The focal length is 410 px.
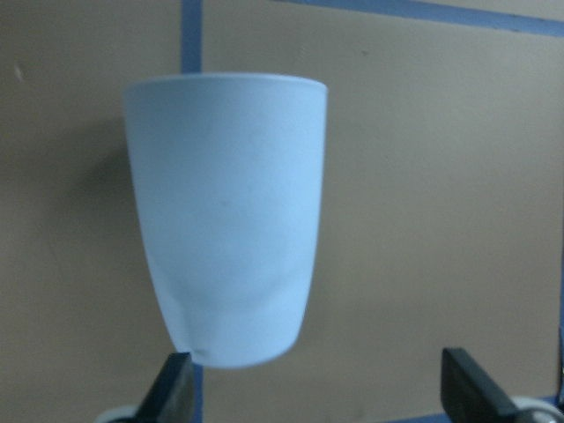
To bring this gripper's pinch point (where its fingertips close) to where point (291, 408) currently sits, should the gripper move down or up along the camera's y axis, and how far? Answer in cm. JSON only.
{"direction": "down", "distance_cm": 4.7}

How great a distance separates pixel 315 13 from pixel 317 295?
0.149 meters

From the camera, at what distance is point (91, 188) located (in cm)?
18.8

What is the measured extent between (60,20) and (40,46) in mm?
15

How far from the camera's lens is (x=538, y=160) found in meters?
0.256

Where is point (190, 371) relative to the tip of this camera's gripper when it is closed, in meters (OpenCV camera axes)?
(-0.044, -0.002, -0.018)

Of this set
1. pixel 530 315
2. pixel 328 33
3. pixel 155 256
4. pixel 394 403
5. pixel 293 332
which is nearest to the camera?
pixel 155 256

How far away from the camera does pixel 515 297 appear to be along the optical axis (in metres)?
0.256

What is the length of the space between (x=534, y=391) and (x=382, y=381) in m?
0.112

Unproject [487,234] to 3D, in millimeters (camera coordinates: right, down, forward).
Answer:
(124, 13, 249)

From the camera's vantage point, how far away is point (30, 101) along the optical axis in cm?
18.0

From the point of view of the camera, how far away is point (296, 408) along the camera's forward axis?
0.220m

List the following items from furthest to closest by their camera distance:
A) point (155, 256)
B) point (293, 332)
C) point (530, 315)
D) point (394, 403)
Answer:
point (530, 315) → point (394, 403) → point (293, 332) → point (155, 256)

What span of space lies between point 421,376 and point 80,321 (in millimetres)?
189

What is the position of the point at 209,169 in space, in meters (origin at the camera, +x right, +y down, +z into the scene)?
(-0.025, -0.015, 0.138)

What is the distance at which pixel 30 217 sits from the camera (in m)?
0.182

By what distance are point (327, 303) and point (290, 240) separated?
81 millimetres

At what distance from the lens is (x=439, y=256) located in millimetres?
240

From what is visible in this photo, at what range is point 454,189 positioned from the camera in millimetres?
241

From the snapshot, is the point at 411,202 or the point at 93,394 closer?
the point at 93,394

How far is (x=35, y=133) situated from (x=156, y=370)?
0.124 m

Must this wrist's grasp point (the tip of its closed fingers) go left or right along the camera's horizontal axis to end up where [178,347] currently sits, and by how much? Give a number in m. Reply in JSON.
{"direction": "left", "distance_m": 0.055}

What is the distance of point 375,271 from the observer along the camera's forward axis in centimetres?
23.0

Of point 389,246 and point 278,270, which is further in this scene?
point 389,246

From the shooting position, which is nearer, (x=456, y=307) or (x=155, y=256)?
(x=155, y=256)

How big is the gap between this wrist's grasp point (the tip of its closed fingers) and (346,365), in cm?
7.6

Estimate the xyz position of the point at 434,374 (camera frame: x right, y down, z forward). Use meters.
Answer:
(0.090, 0.096, 0.243)
